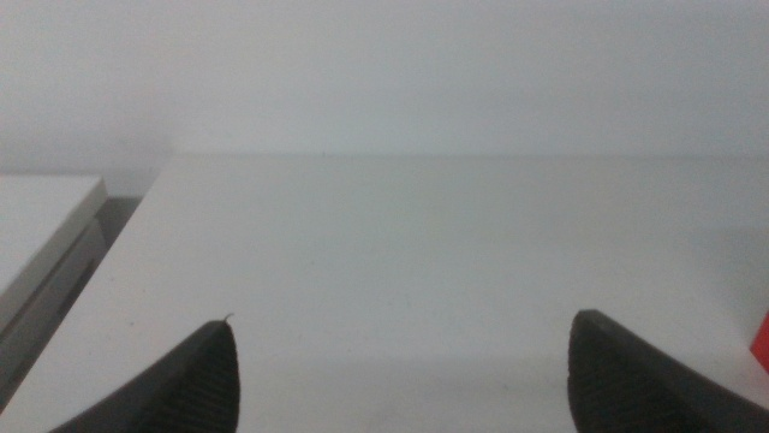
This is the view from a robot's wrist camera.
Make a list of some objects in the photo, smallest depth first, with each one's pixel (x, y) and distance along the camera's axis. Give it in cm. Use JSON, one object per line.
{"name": "white furniture", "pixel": [361, 294], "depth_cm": 41.8}
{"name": "white furniture", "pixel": [51, 239], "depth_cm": 48.0}

